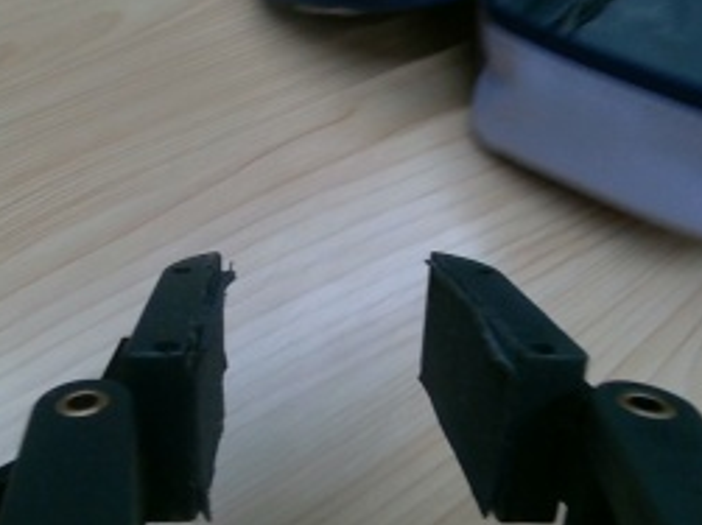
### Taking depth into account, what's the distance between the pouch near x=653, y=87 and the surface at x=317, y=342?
10.4 centimetres

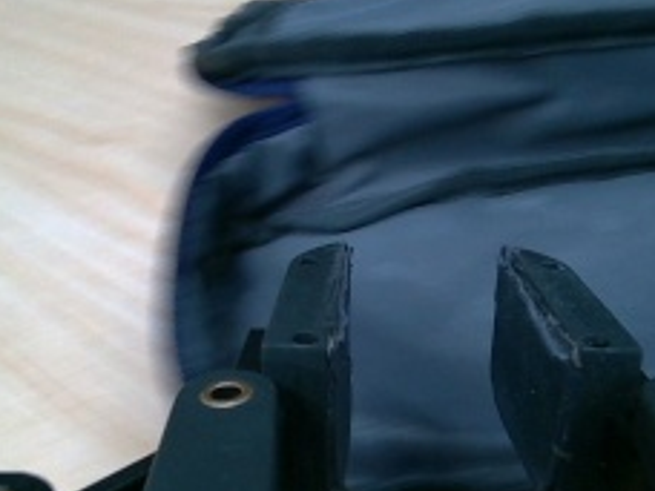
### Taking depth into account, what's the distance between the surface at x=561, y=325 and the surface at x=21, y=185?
18.9 centimetres

